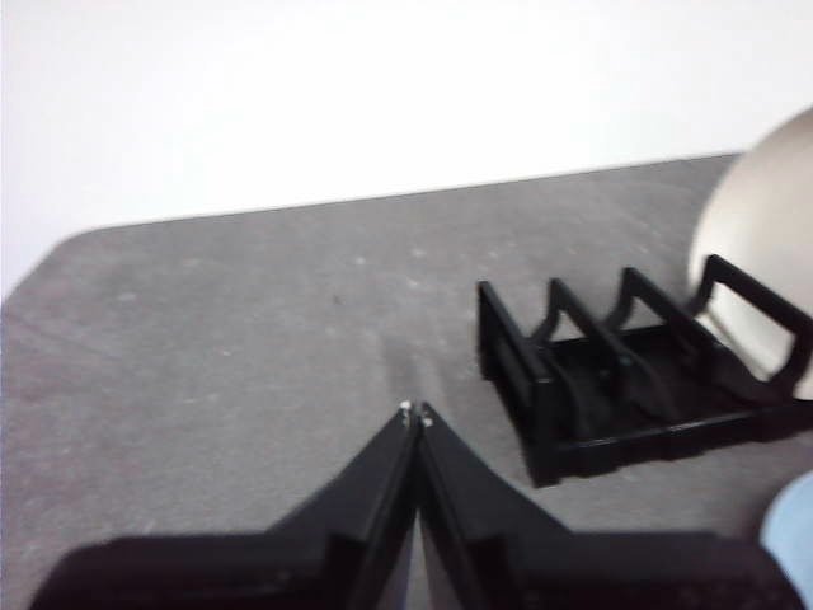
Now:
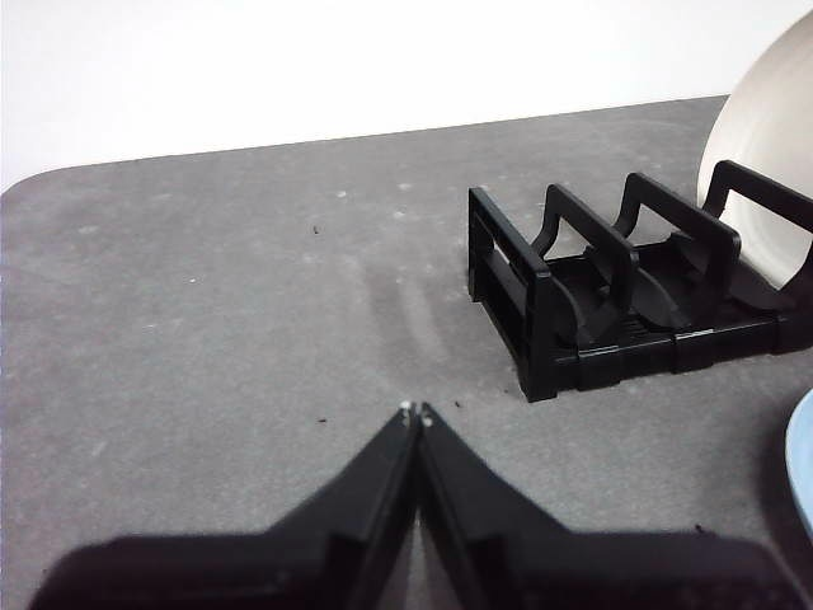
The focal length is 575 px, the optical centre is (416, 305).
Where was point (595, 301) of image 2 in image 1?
[595, 386]
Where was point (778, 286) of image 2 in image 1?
[762, 378]
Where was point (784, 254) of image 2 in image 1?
[770, 342]
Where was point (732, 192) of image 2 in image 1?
[718, 284]
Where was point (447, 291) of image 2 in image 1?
[459, 369]
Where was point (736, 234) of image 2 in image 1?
[714, 339]
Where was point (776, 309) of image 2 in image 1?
[761, 401]
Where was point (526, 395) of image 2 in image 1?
[533, 481]
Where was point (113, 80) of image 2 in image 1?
[148, 149]
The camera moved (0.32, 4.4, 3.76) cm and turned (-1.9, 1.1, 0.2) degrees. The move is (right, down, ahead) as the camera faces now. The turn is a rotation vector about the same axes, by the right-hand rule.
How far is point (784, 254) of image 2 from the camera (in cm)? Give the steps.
Same point in image 1: (770, 342)
Lens distortion: small
Corrected for the turn = (770, 342) rotated by (1.9, -1.1, -0.2) degrees = (755, 321)
Parallax in y = 321 - 254 = 67 px
Pixels from centre = 321 - 305 = 16 px
Depth = (focal length * move down - pixels from centre * move ahead) / parallax = (575 * 4.4 - 16 * 3.76) / 67 = (2530 - 60.16) / 67 = 2469.84 / 67 = 36.9 cm
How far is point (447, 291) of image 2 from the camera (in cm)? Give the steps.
Same point in image 1: (459, 369)
Lens distortion: small
Corrected for the turn = (459, 369) rotated by (1.9, -1.1, -0.2) degrees = (448, 350)
Parallax in y = 350 - 291 = 59 px
Pixels from centre = 350 - 305 = 45 px
Depth = (focal length * move down - pixels from centre * move ahead) / parallax = (575 * 4.4 - 45 * 3.76) / 59 = (2530 - 169.2) / 59 = 2360.8 / 59 = 40.0 cm
